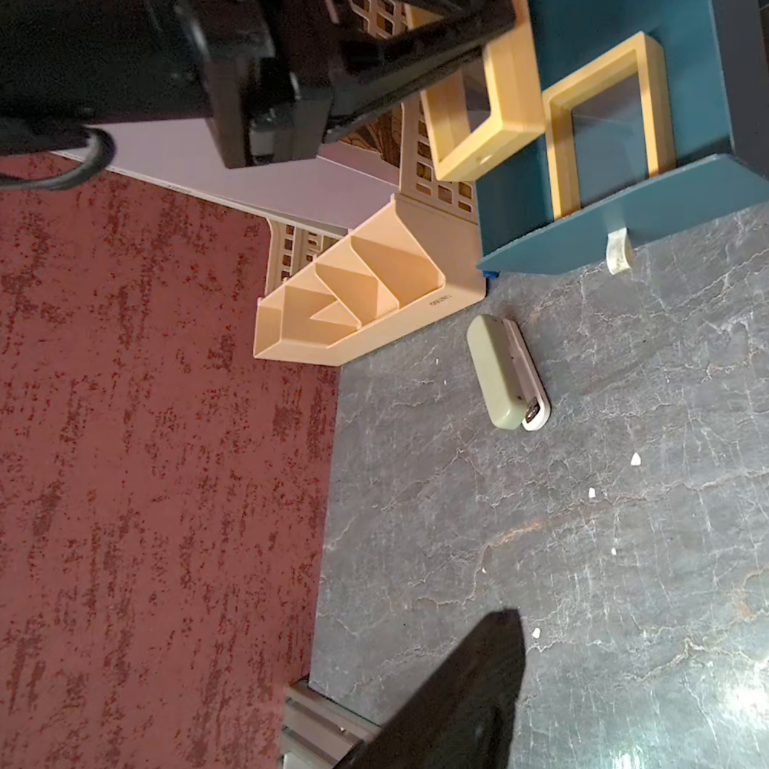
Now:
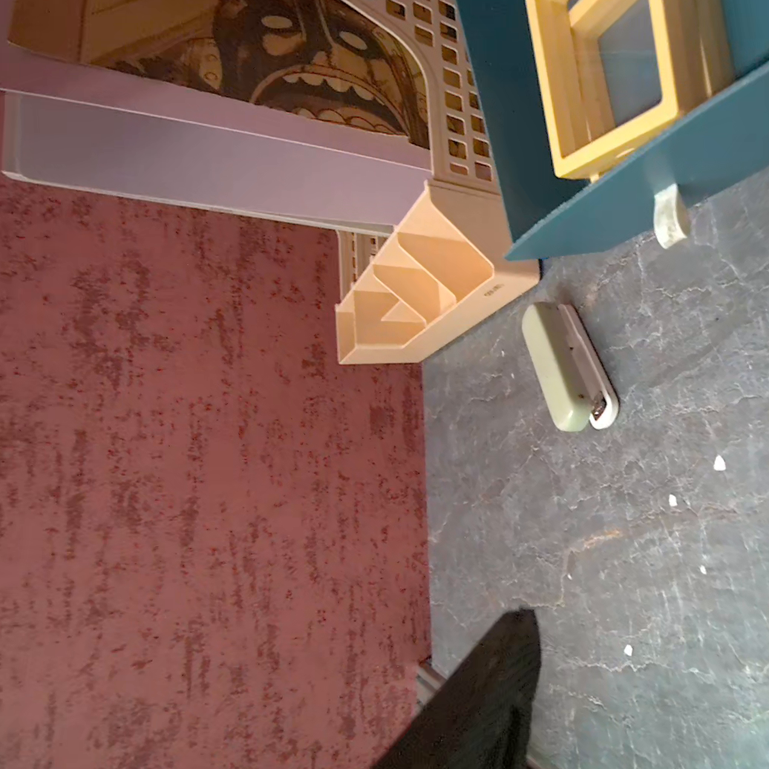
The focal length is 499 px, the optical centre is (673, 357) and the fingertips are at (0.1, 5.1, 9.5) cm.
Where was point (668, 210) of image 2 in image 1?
[618, 246]
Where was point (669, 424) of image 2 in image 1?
[595, 427]
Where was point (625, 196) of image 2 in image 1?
[585, 231]
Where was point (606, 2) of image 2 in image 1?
[583, 90]
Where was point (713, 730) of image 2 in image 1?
[610, 693]
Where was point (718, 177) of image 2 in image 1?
[658, 229]
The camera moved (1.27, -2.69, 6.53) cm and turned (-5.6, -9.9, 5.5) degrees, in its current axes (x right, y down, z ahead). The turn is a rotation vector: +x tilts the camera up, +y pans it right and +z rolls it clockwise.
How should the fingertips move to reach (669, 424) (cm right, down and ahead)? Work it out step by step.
Same point in image 1: (595, 427)
Lens distortion: small
Corrected for the turn = (595, 427) rotated by (5.6, 9.9, -5.5) degrees = (687, 380)
Shift in y = 380 - 424 = -44 px
Pixels from centre = 380 - 357 = 23 px
Depth = (focal length * move down - pixels from centre * move ahead) / shift = (499 * (-2.69) - 23 * 6.53) / (-44) = (-1342.31 - 150.19) / (-44) = -1492.5 / (-44) = 33.9 cm
Right of the camera ≈ -0.2 cm
Down from the camera ≈ 4.2 cm
Offset = (right, down, depth) - fingertips = (-0.2, 4.2, 33.9) - (0.1, 5.1, 9.5) = (-0.3, -0.9, 24.4) cm
Between the fingers? no
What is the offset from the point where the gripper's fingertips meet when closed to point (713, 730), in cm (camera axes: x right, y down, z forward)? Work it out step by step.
Same point in image 1: (610, 693)
Lens distortion: small
Corrected for the turn = (610, 693) rotated by (5.6, 9.9, -5.5) degrees = (726, 626)
Shift in y = 626 - 730 = -104 px
Pixels from centre = 626 - 357 = 269 px
Depth = (focal length * move down - pixels from centre * move ahead) / shift = (499 * (-2.69) - 269 * 6.53) / (-104) = (-1342.31 - 1756.57) / (-104) = -3098.88 / (-104) = 29.8 cm
Right of the camera ≈ 2.4 cm
Down from the camera ≈ 20.8 cm
Offset = (right, down, depth) - fingertips = (2.4, 20.8, 29.8) - (0.1, 5.1, 9.5) = (2.3, 15.7, 20.3) cm
Between the fingers? no
